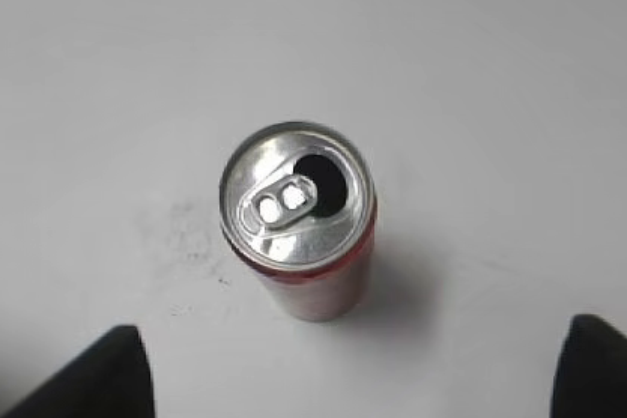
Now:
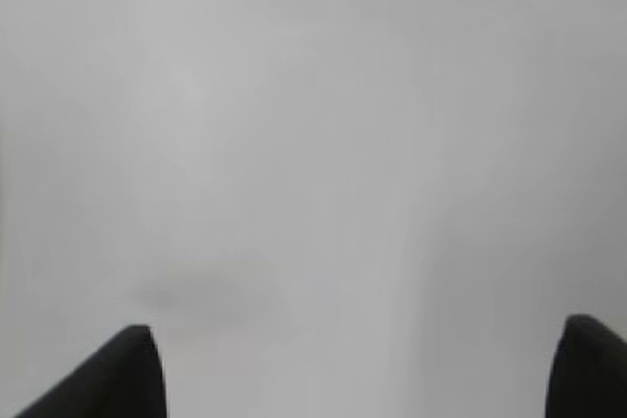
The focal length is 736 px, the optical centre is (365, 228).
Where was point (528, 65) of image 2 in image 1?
[528, 378]
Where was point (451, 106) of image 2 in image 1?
[461, 408]
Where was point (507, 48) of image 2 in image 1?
[509, 362]
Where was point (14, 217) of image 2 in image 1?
out of view
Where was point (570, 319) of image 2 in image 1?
on the gripper
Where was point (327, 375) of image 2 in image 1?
out of view
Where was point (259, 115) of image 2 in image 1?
[290, 403]
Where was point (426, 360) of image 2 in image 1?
out of view
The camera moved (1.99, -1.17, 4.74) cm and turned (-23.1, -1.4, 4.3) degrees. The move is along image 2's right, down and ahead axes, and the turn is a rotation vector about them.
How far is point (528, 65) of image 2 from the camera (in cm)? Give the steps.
Match in image 1: (528, 378)
Lens distortion: small
Without the rotation = (528, 378) rotated by (23.1, 1.4, -4.3) degrees = (547, 64)
Shift in x = 547 − 528 = 19 px
Pixels from centre = 547 − 365 = 182 px
Depth = (focal length × move right − pixels from centre × move ahead) ÷ shift = (736 × 1.99 − 182 × 4.74) ÷ 19 = (1464.64 − 862.68) ÷ 19 = 601.96 ÷ 19 = 31.7 cm
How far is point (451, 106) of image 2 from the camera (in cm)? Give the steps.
Match in image 1: (461, 408)
Lens distortion: small
Without the rotation = (461, 408) rotated by (23.1, 1.4, -4.3) degrees = (480, 99)
Shift in x = 480 − 451 = 29 px
Pixels from centre = 480 − 365 = 115 px
Depth = (focal length × move right − pixels from centre × move ahead) ÷ shift = (736 × 1.99 − 115 × 4.74) ÷ 29 = (1464.64 − 545.1) ÷ 29 = 919.54 ÷ 29 = 31.7 cm
